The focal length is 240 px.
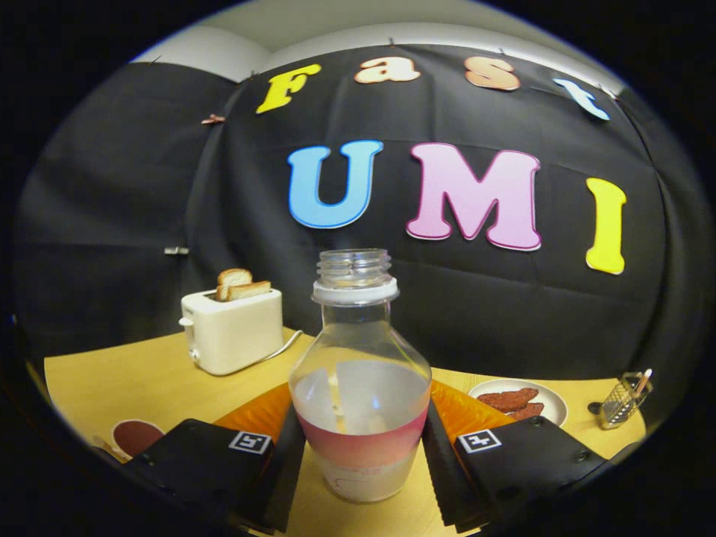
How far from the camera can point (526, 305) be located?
48.8cm

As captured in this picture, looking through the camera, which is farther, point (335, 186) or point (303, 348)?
point (335, 186)

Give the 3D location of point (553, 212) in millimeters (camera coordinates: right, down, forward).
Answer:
(479, -168, 447)

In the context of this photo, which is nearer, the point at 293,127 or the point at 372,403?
the point at 372,403

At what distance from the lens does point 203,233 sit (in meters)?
0.941

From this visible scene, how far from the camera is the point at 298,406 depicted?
0.088 meters

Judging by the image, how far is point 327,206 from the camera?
68.3 cm

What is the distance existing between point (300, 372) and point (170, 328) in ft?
4.139

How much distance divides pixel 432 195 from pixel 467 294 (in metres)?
0.294

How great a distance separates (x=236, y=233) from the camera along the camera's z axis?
0.844 m

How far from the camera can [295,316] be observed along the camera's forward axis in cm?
74.5

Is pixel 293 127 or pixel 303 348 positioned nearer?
pixel 303 348

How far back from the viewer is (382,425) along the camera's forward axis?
7.7 centimetres

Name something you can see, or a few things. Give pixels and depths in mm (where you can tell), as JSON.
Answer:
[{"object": "cream toaster", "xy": [232, 330], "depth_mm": 397}, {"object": "clear plastic bottle", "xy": [360, 374]}]

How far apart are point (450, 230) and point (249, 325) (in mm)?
509

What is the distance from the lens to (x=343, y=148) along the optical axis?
2.139 feet

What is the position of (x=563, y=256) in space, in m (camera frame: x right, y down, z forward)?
(0.503, -0.042, 0.443)

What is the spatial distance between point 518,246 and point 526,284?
107 mm
